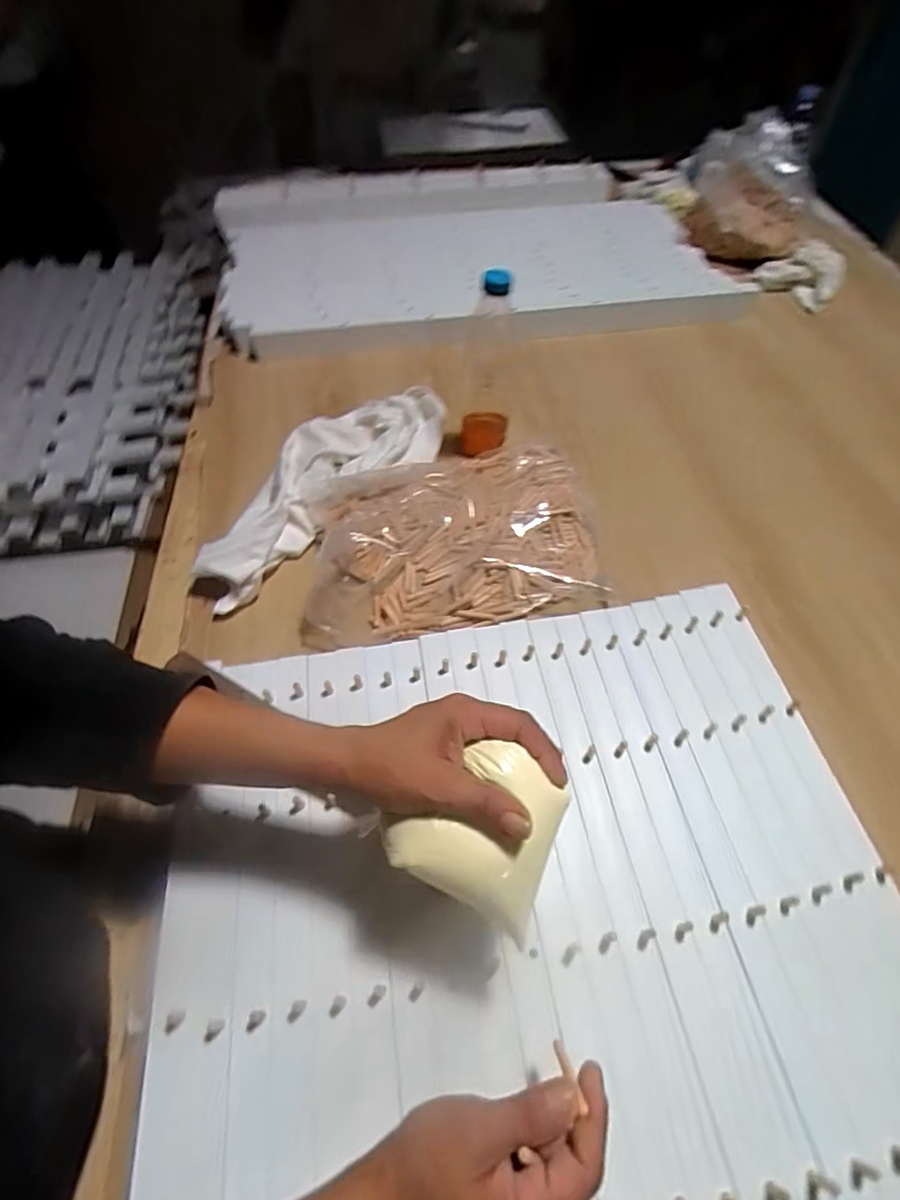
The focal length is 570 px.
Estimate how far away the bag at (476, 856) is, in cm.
32.6
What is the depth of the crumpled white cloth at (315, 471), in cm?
66.2
